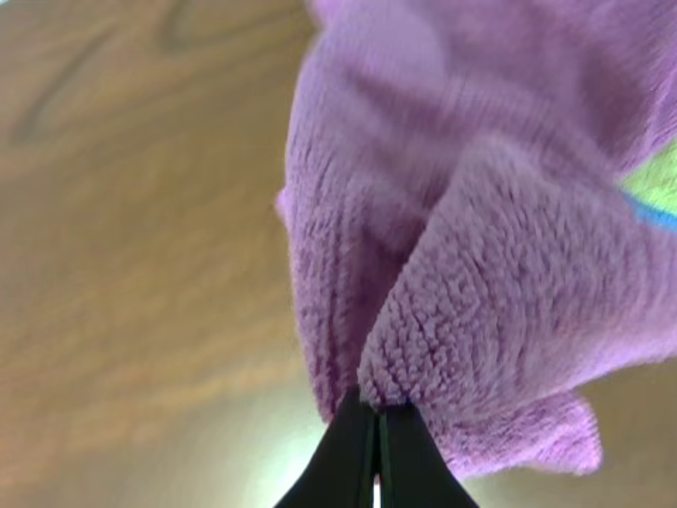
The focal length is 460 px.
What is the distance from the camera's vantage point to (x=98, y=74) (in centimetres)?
34.9

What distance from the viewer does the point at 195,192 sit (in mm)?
331

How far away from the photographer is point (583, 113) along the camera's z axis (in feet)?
0.835

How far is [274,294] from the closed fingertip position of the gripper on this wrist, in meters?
0.228

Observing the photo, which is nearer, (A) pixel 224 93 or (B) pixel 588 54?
(B) pixel 588 54

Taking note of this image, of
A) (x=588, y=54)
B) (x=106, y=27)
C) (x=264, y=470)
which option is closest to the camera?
(x=588, y=54)

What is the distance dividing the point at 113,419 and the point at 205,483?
0.271 feet

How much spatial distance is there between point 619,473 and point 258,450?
23.2 cm

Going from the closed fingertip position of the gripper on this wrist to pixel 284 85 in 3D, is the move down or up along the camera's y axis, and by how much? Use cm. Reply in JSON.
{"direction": "up", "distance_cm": 15.0}

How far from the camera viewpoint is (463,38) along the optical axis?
267mm

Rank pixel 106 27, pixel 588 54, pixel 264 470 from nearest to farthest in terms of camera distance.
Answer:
pixel 588 54 → pixel 264 470 → pixel 106 27

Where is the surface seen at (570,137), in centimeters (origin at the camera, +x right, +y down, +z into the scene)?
(13.2, -6.6, 25.0)

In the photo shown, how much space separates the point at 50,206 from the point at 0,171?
52mm

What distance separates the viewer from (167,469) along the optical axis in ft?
1.098

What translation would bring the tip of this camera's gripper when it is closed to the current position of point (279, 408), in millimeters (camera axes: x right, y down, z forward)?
(-46, 71, 221)

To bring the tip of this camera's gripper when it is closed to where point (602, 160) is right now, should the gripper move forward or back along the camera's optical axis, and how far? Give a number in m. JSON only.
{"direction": "forward", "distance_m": 0.156}

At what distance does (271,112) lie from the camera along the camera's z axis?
318 mm

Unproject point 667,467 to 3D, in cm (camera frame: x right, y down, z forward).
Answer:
(19.8, 12.8, 25.9)

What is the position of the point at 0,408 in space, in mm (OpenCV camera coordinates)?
(-257, 118, 366)

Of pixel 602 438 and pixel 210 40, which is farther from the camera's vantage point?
pixel 210 40

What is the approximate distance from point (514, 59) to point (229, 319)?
0.815ft

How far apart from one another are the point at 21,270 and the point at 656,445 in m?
0.455

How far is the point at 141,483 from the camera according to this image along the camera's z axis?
339 millimetres

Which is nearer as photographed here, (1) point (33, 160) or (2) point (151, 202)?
(2) point (151, 202)

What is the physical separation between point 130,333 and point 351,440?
1.024ft

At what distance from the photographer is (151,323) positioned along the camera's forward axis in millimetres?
338

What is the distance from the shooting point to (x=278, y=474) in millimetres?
316
